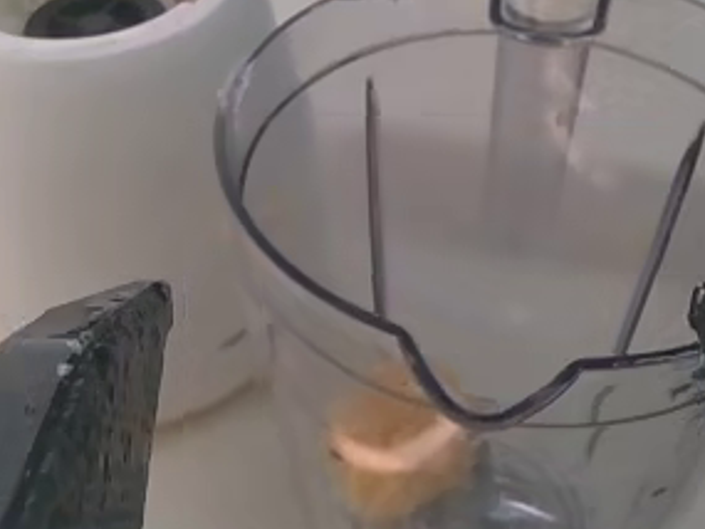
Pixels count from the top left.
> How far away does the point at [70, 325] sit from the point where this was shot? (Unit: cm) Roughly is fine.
8cm
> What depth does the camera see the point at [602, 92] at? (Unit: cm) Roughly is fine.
26cm
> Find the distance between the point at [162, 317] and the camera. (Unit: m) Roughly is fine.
0.10m
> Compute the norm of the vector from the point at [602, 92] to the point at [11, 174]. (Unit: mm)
173mm
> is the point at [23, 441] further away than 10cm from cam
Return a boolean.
false
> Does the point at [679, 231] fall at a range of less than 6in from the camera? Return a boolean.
false
